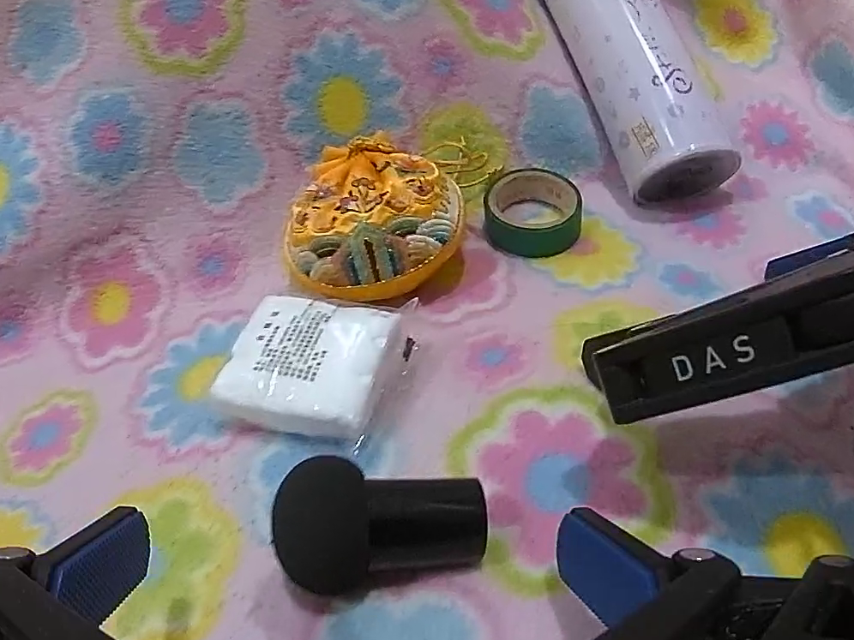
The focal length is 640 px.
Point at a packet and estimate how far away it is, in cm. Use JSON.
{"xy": [308, 373], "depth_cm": 21.2}
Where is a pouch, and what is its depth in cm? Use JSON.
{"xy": [376, 227], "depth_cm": 25.1}
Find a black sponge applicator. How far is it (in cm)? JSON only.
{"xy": [378, 524], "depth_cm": 15.7}
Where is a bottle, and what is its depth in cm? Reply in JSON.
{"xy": [629, 56], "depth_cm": 27.2}
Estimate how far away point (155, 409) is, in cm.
25.1
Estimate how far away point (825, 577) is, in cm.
7.4
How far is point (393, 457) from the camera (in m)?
0.207
